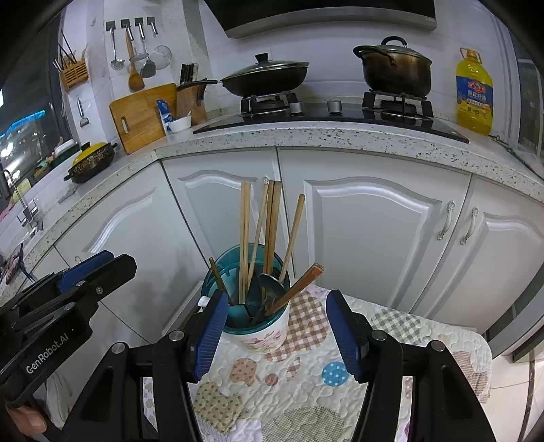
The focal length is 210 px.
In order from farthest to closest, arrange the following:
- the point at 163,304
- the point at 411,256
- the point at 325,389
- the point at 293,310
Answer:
the point at 163,304, the point at 411,256, the point at 293,310, the point at 325,389

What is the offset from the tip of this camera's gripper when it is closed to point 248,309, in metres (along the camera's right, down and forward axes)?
(-0.037, 0.055, 0.143)

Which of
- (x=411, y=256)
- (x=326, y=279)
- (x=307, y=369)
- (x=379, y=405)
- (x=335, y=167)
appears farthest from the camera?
(x=326, y=279)

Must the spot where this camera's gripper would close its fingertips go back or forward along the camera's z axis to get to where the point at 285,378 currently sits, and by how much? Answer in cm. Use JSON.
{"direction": "forward", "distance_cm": 13.9}

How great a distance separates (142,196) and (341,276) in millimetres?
702

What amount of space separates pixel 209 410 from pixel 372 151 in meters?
0.536

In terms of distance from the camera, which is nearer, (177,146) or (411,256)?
(411,256)

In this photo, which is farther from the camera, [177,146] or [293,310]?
[177,146]

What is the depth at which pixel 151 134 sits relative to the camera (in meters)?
0.770

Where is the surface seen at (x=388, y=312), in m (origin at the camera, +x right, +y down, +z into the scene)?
(0.201, 0.126, 0.317)

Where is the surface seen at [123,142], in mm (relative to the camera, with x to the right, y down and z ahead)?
(-657, -433, 666)

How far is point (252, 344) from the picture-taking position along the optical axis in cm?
25.7

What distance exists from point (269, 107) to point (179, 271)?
2.405 ft

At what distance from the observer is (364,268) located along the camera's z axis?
1.855ft

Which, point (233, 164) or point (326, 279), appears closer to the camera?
point (233, 164)

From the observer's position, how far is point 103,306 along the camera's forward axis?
0.497 m

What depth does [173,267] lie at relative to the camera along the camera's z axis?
78.3 cm

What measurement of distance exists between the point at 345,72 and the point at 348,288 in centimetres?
87.0

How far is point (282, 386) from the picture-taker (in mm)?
260

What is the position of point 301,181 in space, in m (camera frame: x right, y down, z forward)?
(0.064, -0.140, 0.474)

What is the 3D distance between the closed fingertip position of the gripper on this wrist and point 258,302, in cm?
18.2

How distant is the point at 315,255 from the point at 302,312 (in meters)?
0.289

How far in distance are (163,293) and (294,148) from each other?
0.721 metres

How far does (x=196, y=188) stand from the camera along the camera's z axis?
644 mm

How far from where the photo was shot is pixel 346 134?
333mm

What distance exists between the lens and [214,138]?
45.7 centimetres

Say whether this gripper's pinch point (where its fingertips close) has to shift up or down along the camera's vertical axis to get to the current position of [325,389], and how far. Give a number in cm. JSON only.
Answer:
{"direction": "down", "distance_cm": 18.0}
